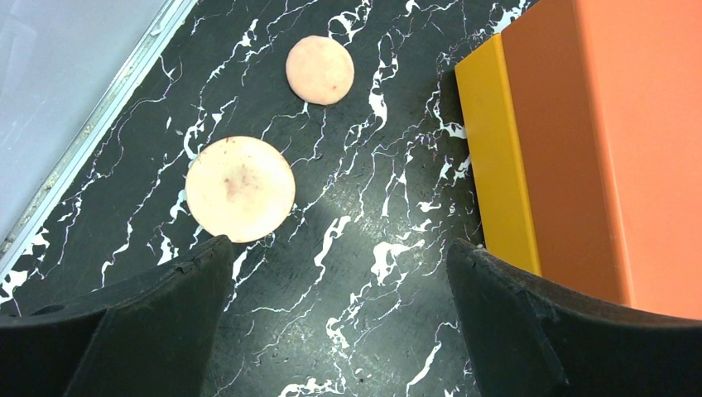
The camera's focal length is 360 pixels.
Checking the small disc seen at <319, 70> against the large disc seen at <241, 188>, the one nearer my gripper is the large disc.
